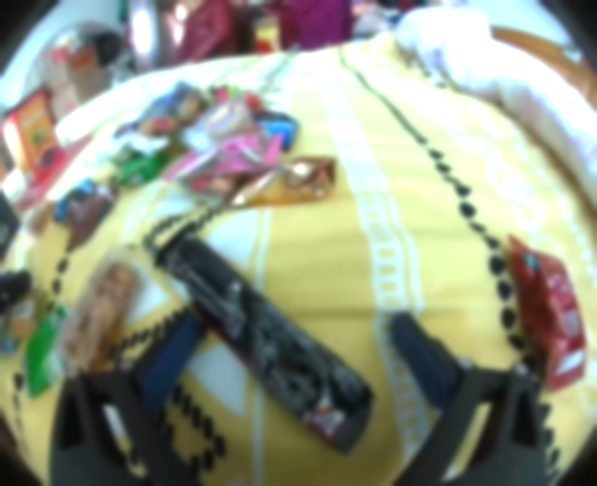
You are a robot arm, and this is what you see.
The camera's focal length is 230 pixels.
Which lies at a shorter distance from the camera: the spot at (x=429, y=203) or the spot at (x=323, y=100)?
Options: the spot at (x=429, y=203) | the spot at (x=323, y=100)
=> the spot at (x=429, y=203)
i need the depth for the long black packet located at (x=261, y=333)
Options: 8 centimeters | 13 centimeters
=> 8 centimeters
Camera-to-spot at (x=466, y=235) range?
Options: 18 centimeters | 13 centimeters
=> 13 centimeters
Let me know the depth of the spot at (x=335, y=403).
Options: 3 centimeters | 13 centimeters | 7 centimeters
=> 7 centimeters
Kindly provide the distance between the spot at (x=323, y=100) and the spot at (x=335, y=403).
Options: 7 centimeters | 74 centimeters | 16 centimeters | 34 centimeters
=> 34 centimeters
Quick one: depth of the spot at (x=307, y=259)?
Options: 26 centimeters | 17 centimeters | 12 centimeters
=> 12 centimeters
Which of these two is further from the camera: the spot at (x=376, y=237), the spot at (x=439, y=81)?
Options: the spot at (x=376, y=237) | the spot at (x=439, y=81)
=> the spot at (x=439, y=81)
